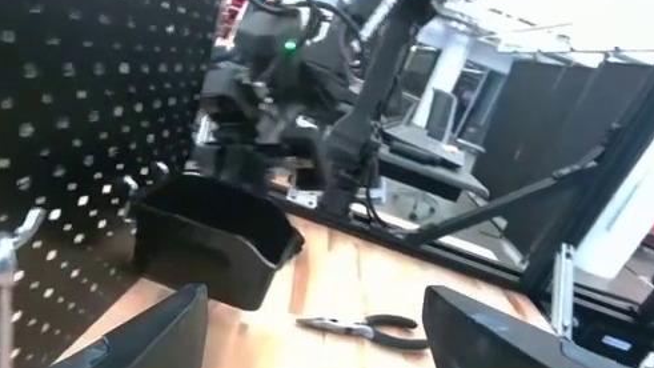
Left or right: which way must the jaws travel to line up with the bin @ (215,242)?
left
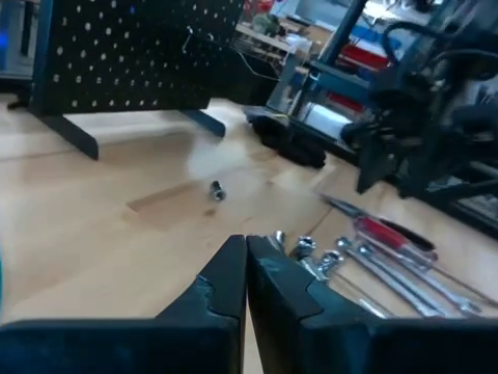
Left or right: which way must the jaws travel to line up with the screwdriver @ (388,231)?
right
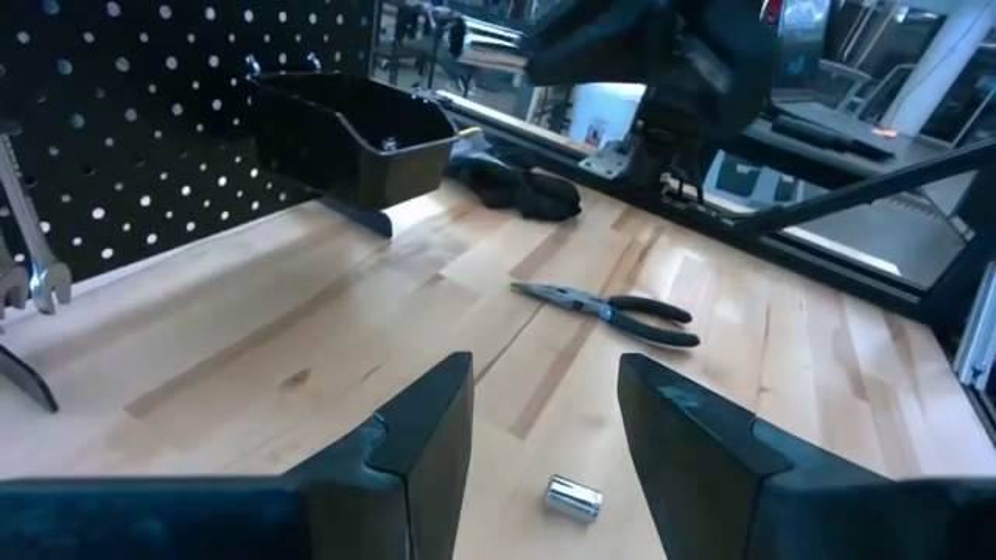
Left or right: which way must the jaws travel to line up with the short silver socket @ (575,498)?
right
